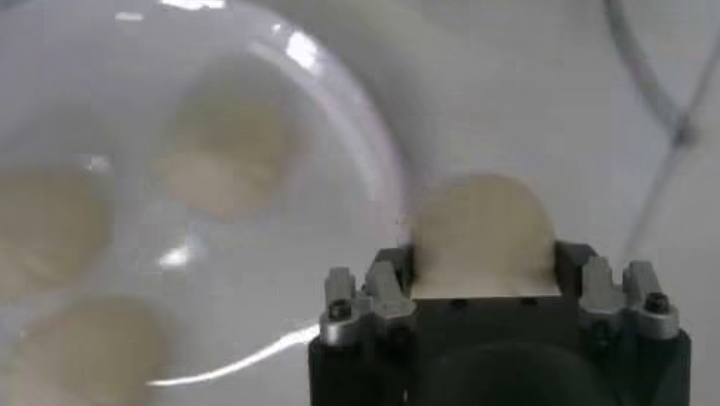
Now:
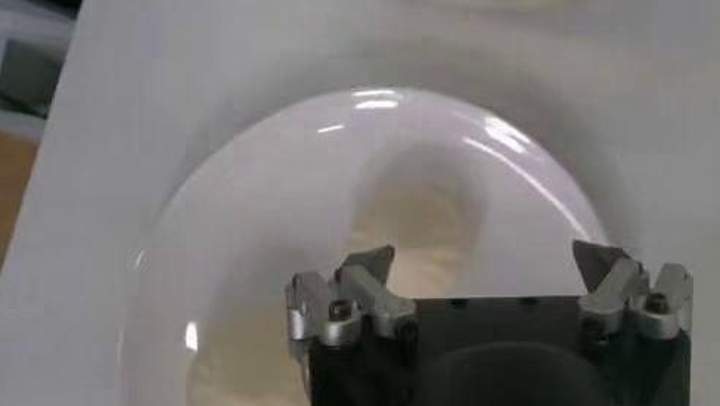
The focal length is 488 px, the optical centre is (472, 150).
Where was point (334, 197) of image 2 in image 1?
[161, 85]
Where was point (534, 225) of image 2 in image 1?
[345, 173]
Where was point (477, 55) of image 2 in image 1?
[350, 6]
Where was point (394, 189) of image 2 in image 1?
[225, 99]
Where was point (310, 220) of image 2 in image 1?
[128, 99]
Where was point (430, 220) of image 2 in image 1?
[250, 138]
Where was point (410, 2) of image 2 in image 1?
out of view
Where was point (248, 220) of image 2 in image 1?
[59, 77]
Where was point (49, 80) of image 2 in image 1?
out of view
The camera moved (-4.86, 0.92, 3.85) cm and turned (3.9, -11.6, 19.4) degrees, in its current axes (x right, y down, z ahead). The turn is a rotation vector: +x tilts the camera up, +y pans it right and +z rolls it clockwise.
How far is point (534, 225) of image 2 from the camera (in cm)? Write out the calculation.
Match in image 1: (345, 173)
Lens distortion: small
With the camera's turn undone = (345, 173) rotated by (-3.9, 11.6, -19.4) degrees = (464, 229)
Disparity in x = 464 - 534 = -70 px
Pixels from centre = 464 - 472 = -8 px
Depth = (focal length * move right - pixels from centre * move ahead) / disparity = (488 * (-4.86) - (-8) * 3.85) / (-70) = (-2371.68 - (-30.8)) / (-70) = -2340.88 / (-70) = 33.4 cm
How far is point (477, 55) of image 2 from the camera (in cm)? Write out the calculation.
Match in image 1: (350, 6)
Lens distortion: small
With the camera's turn undone = (350, 6) rotated by (-3.9, 11.6, -19.4) degrees = (418, 75)
Disparity in x = 418 - 477 = -59 px
Pixels from centre = 418 - 472 = -54 px
Depth = (focal length * move right - pixels from centre * move ahead) / disparity = (488 * (-4.86) - (-54) * 3.85) / (-59) = (-2371.68 - (-207.9)) / (-59) = -2163.78 / (-59) = 36.7 cm
